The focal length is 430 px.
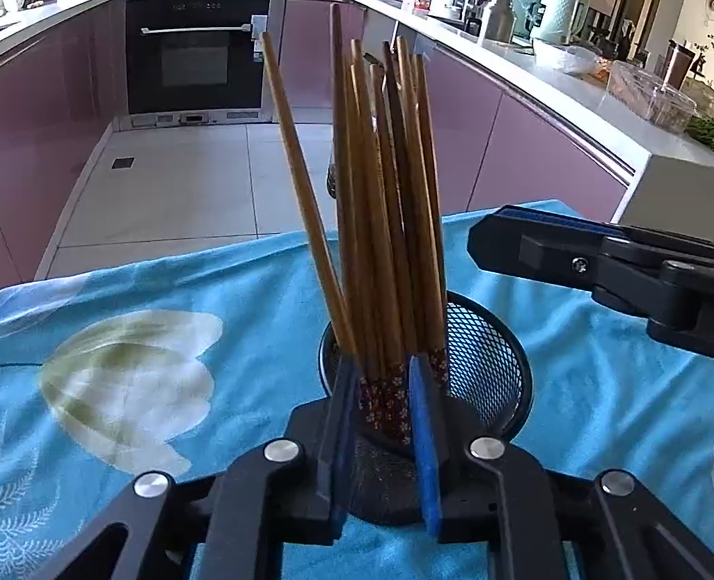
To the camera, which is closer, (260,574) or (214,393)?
(260,574)

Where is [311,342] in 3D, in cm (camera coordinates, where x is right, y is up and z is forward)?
(-3.2, -3.6, 29.4)

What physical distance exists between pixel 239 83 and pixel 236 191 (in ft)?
2.522

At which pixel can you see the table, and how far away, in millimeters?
(98, 366), 245 millimeters

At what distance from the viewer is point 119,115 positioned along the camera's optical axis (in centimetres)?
196.7

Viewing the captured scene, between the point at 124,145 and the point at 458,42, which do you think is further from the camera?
the point at 124,145

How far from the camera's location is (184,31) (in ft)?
5.791

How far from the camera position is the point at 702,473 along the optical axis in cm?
22.9

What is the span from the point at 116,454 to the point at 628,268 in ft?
0.857

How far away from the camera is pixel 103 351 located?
25.4 centimetres

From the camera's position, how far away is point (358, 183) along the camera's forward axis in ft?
0.559

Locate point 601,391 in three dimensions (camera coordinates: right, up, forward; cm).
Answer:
(18.8, -8.3, 28.8)

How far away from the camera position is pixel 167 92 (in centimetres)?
199.4

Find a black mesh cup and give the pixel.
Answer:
[488, 366]

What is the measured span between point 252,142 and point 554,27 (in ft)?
5.112

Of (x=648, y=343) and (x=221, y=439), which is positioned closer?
(x=221, y=439)

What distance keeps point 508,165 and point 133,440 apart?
90.8cm

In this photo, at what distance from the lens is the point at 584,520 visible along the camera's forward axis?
65mm

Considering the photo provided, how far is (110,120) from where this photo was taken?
1.937 m
